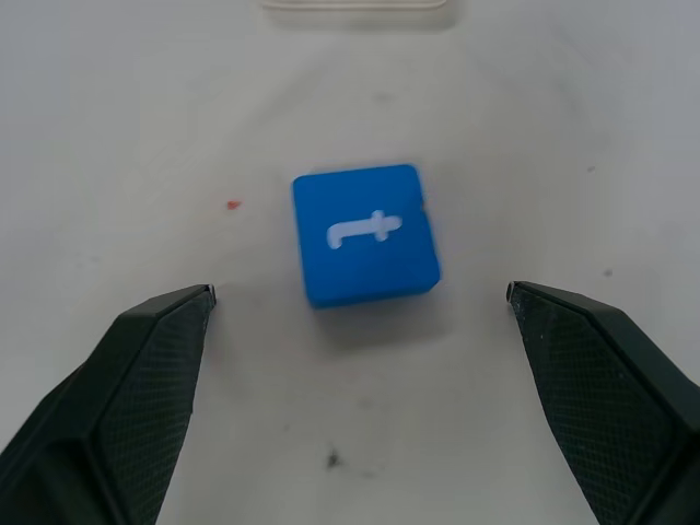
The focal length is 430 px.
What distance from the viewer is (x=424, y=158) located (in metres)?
0.13

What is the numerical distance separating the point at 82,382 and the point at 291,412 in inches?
2.17

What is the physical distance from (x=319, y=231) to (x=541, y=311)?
0.05 m

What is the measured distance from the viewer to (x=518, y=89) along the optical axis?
0.14 metres

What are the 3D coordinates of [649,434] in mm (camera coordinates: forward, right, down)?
(59, 43, 24)

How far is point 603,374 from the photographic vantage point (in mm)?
68

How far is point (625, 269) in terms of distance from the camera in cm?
12.2

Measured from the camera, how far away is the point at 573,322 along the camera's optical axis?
7.5 centimetres

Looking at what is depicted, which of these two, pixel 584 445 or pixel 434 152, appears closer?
pixel 584 445

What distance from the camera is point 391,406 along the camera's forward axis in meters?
0.11

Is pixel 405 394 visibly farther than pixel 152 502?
Yes

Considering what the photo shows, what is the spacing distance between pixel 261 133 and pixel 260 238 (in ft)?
0.12

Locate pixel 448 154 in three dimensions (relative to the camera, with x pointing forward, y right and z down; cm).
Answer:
(13.2, 3.2, -3.3)

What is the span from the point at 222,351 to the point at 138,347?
0.148ft

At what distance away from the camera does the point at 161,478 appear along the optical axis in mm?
73

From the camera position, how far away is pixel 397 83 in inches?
5.54

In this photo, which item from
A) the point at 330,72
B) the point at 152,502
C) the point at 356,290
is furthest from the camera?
the point at 330,72

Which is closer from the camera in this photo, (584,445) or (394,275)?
(584,445)

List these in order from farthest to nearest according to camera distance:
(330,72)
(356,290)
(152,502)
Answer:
(330,72), (356,290), (152,502)

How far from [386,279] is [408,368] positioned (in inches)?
0.99

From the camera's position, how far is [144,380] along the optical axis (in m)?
0.07

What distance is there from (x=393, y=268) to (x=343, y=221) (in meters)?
0.02

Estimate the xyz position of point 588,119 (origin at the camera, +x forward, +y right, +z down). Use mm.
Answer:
(139, 80, -46)
